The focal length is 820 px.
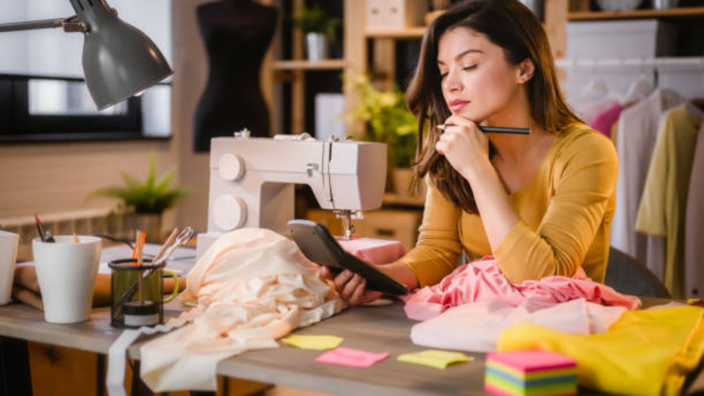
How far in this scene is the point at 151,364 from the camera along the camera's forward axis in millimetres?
1198

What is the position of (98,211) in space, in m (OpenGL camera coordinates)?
(-1.19, -0.06, -3.84)

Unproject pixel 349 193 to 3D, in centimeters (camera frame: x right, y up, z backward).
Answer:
(-1, 1, -175)

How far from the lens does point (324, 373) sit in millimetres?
1120

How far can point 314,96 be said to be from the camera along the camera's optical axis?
16.5 ft

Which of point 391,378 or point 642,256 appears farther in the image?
point 642,256

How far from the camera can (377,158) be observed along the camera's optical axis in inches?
70.5

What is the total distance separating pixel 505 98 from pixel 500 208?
12.7 inches

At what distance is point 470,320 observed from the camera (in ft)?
4.24

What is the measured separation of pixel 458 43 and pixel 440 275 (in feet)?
1.67

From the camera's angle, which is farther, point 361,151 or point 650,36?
point 650,36

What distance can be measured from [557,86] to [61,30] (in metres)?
2.58

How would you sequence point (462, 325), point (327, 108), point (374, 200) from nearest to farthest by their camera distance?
1. point (462, 325)
2. point (374, 200)
3. point (327, 108)

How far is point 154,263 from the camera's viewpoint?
1394 millimetres

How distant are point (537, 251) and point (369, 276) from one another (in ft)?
1.03

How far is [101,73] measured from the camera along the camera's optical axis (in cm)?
144

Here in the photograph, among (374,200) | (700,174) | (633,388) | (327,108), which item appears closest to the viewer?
(633,388)

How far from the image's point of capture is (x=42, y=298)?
4.82 ft

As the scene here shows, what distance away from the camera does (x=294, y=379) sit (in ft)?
3.68

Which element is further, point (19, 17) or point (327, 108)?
point (327, 108)

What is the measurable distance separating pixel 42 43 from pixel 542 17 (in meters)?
2.30

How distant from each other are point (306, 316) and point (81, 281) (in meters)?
0.39

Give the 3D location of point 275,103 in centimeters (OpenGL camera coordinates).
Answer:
(-47, 57, -496)
